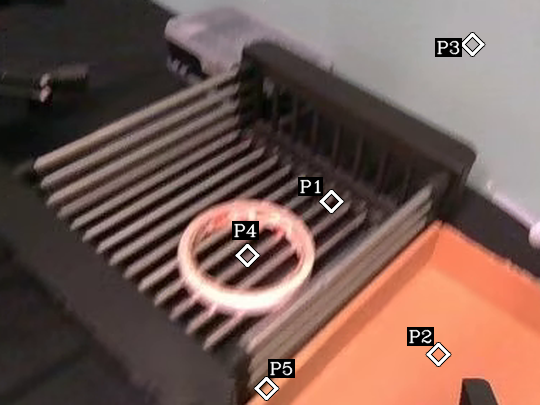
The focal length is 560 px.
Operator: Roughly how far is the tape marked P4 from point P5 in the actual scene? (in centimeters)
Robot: I'd say 12.6 centimetres.
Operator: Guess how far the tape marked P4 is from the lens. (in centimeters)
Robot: Depth: 40.5 centimetres.
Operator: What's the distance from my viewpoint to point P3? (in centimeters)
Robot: Estimated at 42.7 centimetres.
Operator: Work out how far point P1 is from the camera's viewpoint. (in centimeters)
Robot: I'd say 45.2 centimetres.
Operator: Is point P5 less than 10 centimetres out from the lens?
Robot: no
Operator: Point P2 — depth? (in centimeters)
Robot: Point P2 sits about 35.7 centimetres away.
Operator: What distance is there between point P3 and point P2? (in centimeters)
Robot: Close to 23.9 centimetres.
